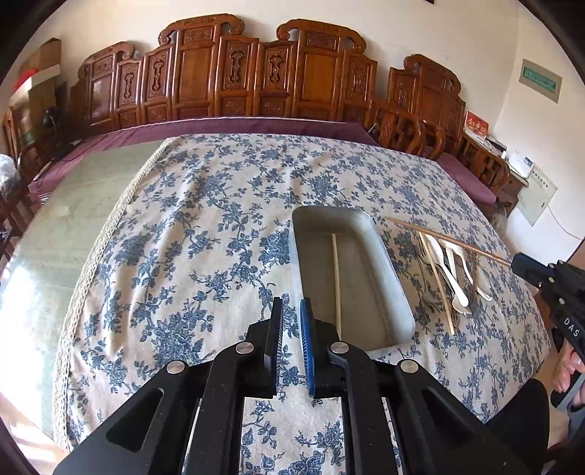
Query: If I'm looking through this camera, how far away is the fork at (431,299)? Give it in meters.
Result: 0.300 meters.
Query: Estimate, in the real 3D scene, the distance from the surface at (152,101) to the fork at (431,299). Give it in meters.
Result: 1.564 meters.
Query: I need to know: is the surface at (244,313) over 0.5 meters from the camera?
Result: No.
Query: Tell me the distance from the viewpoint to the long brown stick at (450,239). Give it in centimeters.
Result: 38.2 centimeters.
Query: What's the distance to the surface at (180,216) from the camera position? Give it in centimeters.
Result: 34.1 centimeters.
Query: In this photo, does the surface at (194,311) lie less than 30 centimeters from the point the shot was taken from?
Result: Yes.
